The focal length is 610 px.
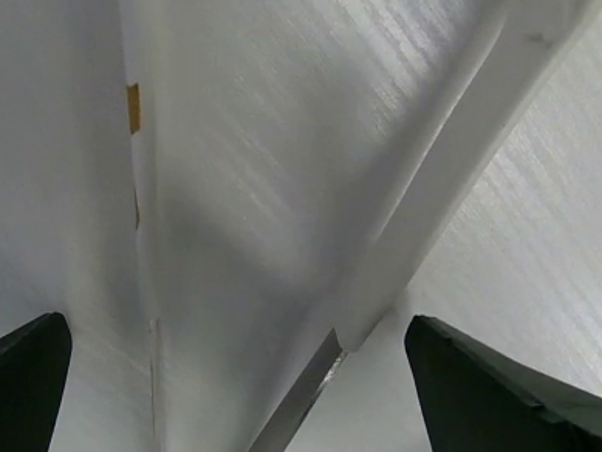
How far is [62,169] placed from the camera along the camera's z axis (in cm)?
13.0

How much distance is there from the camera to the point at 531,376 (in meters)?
0.106

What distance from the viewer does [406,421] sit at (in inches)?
6.75

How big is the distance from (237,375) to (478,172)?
0.258 feet

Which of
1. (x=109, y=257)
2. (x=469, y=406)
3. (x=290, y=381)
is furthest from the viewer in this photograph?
(x=290, y=381)

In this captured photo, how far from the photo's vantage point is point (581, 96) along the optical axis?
141 millimetres

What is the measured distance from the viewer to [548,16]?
0.414 feet

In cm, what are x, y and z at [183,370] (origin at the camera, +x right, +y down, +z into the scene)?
(-3.1, 3.8, 15.5)

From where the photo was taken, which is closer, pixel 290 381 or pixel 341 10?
pixel 341 10

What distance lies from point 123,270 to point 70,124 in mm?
36

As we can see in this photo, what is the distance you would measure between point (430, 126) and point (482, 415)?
0.063 meters

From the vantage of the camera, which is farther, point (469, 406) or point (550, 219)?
point (550, 219)

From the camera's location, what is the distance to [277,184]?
138 millimetres

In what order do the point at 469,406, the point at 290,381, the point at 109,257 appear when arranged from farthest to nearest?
the point at 290,381
the point at 109,257
the point at 469,406

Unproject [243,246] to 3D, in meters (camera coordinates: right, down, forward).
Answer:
(-0.014, 0.005, 0.143)

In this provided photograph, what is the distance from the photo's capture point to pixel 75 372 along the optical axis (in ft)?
0.493

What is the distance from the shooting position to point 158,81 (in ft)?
0.412

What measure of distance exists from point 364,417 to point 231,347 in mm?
45

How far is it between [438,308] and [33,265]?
0.101m

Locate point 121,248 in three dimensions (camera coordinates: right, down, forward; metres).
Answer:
(-0.042, 0.005, 0.139)

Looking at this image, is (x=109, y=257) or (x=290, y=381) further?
(x=290, y=381)

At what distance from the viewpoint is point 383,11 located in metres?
0.127

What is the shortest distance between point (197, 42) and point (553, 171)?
87 millimetres
